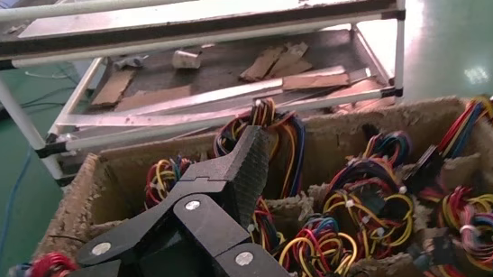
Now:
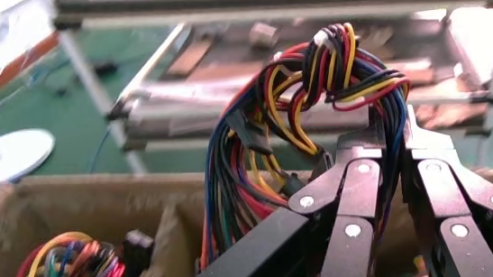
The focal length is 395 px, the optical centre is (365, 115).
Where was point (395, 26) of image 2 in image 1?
[308, 41]
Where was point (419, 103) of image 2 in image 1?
[339, 103]
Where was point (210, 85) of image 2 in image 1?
[142, 112]
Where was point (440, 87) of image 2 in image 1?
[355, 87]
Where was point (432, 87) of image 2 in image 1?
[348, 89]
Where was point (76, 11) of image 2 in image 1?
[3, 54]
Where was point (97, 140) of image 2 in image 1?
[10, 189]
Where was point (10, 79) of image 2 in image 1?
out of view
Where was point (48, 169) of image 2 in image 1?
out of view
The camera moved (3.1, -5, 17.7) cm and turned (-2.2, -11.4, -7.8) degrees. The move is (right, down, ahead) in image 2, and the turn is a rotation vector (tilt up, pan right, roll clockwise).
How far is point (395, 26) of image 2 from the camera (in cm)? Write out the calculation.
Match in image 1: (308, 41)
Lens distortion: small
Corrected for the turn = (308, 41) rotated by (2.2, 11.4, 7.8) degrees = (398, 24)
Shift in x = 398 - 395 = 3 px, too small to triangulate
Depth by eye ~ 154.9 cm
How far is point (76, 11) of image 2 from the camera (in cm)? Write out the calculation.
Match in image 1: (3, 54)
Lens distortion: small
Corrected for the turn = (3, 54) rotated by (2.2, 11.4, 7.8) degrees = (135, 10)
Shift in x = 135 - 76 = 59 px
Pixels from centre = 135 - 365 = -230 px
Depth = (focal length * move right - pixels from centre * move ahead) / shift = (395 * 3.1 - (-230) * 17.7) / 59 = (1224.5 - (-4071)) / 59 = 5295.5 / 59 = 89.8 cm
